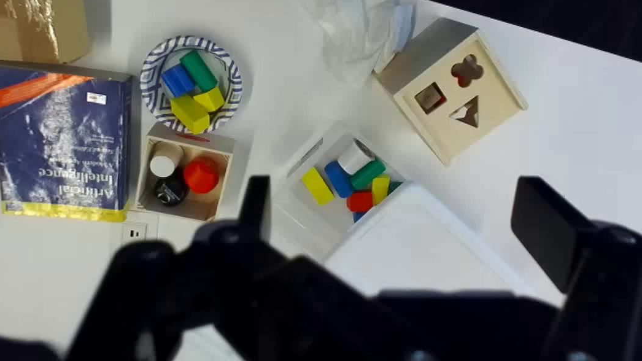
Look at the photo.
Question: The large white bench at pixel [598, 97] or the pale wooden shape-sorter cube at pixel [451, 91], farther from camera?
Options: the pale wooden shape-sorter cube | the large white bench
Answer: the large white bench

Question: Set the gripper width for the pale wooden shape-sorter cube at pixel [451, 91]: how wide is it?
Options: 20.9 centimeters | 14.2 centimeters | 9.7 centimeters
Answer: 14.2 centimeters

